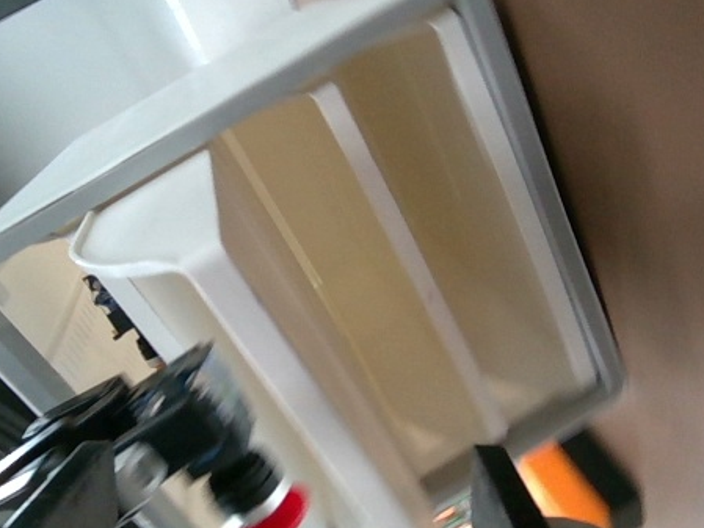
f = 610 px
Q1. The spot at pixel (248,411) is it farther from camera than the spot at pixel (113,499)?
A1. yes

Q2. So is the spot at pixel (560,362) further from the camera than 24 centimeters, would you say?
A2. yes

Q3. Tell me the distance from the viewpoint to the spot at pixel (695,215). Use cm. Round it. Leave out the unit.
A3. 24

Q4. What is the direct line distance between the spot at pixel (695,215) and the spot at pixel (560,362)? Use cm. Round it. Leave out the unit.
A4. 18

